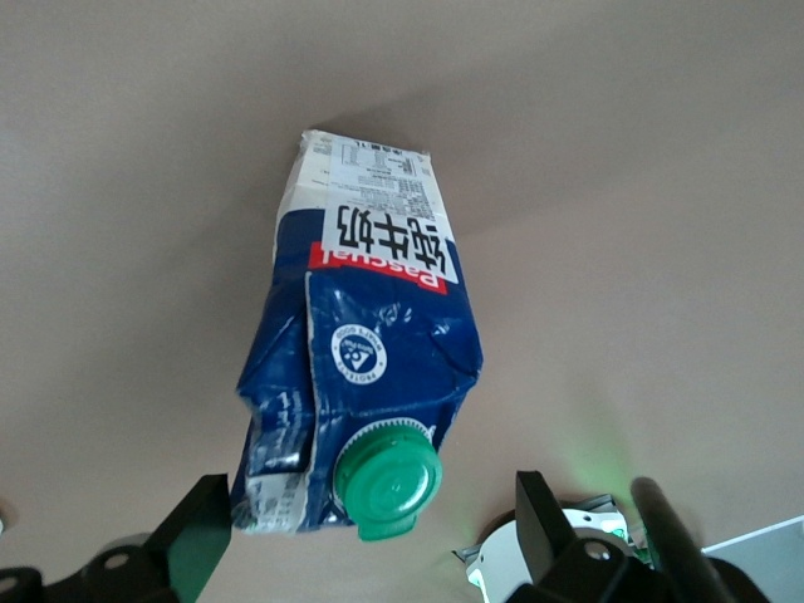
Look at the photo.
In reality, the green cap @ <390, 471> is 2.9 cm wide.
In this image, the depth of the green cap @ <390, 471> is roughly 13.6 cm.
